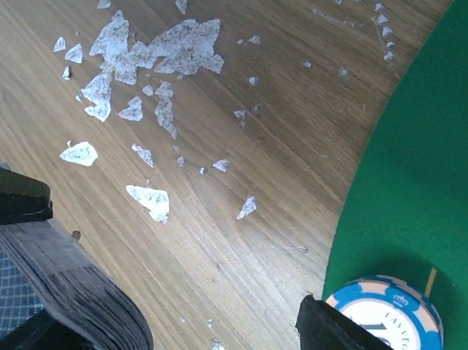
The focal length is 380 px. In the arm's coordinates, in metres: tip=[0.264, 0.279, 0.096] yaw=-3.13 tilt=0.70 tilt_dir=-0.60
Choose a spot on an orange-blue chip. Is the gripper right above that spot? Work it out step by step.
Orange-blue chip: pixel (386, 322)
Going straight down, the gripper lands at: (298, 254)
Gap right in the picture ≈ 0.038 m
Gap up in the picture ≈ -0.015 m
Picture right, in the arm's axes = (cos(yaw), sin(yaw)) = (cos(-3.13), sin(-3.13)) = (-1.000, -0.012)
Picture up, in the arm's axes = (-sin(yaw), cos(yaw)) = (0.012, -1.000)
Move = gap right × picture right + gap up × picture up = 0.038 × (-1.000, -0.012) + (-0.015) × (0.012, -1.000) = (-0.038, 0.015) m
Target = tip + move = (0.264, 0.279) + (-0.038, 0.015) = (0.226, 0.294) m
Length of the move = √((-0.038)² + 0.015²) = 0.041 m
Lined up (within 0.02 m)? 0.041 ≥ 0.02, so no
